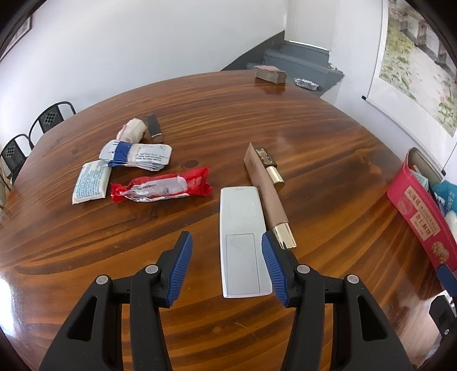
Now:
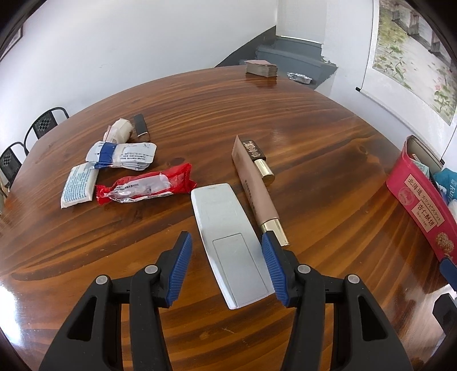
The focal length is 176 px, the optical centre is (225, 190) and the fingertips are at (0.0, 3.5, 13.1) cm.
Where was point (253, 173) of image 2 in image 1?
[265, 179]
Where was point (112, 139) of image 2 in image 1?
[126, 139]
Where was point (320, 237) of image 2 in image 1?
[322, 242]
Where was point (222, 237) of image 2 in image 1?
[235, 237]
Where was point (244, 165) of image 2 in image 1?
[257, 171]
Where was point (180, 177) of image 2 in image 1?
[198, 180]
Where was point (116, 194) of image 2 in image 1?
[133, 193]
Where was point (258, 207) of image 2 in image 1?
[269, 211]
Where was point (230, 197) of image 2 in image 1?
[254, 199]
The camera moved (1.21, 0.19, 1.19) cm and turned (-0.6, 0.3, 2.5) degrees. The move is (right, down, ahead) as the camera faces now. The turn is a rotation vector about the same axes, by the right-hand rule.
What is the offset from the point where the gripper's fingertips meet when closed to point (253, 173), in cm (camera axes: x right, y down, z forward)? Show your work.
Same point in image 1: (265, 179)
Lens distortion: small
Corrected for the turn = (265, 179) rotated by (0.6, -0.3, -2.5) degrees = (264, 175)
Disparity in x = 264 - 253 = 11 px
Pixels from centre = 264 - 225 = 39 px
Depth = (focal length * move right - pixels from centre * move ahead) / disparity = (176 * 1.21 - 39 * 1.19) / 11 = (212.96 - 46.41) / 11 = 166.55 / 11 = 15.1 cm
Right of the camera = (x - centre x) * depth / focal length = (253 - 225) * 15.1 / 176 = 2.4 cm
Down from the camera = (y - centre y) * depth / focal length = (173 - 190) * 15.1 / 176 = -1.5 cm
Offset = (right, down, depth) - fingertips = (2.4, -1.5, 15.1) - (0.0, 3.5, 13.1) = (2.4, -5.0, 2.0) cm
Between the fingers? no
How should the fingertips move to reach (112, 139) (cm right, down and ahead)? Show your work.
Same point in image 1: (126, 139)
Lens distortion: too large to triangulate
Depth ≈ 20.3 cm
Right of the camera ≈ -15.8 cm
Down from the camera ≈ -7.2 cm
Offset = (right, down, depth) - fingertips = (-15.8, -7.2, 20.3) - (0.0, 3.5, 13.1) = (-15.8, -10.7, 7.2) cm
Between the fingers? no
